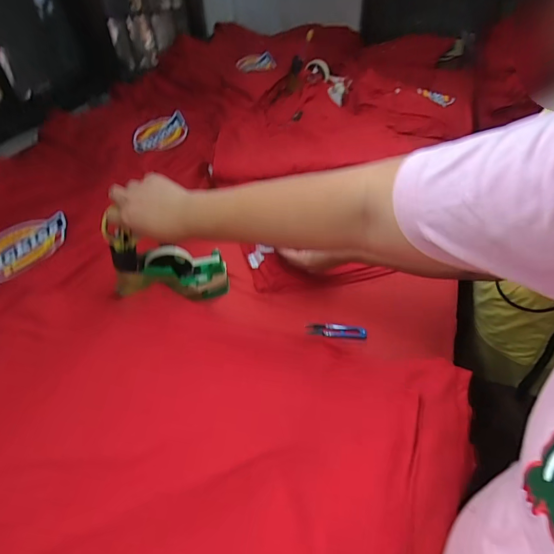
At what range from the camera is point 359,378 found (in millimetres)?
544

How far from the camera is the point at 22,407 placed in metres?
0.515

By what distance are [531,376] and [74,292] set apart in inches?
37.13

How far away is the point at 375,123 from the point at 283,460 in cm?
104.5

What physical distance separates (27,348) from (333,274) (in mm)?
530

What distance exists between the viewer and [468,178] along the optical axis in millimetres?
256

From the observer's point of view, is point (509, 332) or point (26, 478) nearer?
point (26, 478)

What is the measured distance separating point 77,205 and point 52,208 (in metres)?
0.051

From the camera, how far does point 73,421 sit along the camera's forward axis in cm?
49.8

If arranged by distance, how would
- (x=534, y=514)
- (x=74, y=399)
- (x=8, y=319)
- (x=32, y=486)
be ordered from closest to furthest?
(x=534, y=514), (x=32, y=486), (x=74, y=399), (x=8, y=319)

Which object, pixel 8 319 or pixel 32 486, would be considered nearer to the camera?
pixel 32 486

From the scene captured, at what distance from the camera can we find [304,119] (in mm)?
1119

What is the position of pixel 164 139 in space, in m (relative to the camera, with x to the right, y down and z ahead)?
(-0.322, -0.394, 1.071)

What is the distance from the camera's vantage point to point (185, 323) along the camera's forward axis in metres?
0.581

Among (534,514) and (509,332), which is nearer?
(534,514)

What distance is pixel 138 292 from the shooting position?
2.085ft

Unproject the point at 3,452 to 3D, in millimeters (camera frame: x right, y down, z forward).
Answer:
(-340, 219, 464)

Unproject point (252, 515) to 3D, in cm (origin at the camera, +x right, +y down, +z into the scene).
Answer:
(-2.8, 27.2, 42.5)

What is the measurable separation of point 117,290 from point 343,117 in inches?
35.33

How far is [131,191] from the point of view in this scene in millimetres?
496

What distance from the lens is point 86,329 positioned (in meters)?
0.591

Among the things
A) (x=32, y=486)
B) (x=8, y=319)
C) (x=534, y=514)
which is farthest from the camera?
(x=8, y=319)

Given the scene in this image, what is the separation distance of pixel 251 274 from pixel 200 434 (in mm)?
328
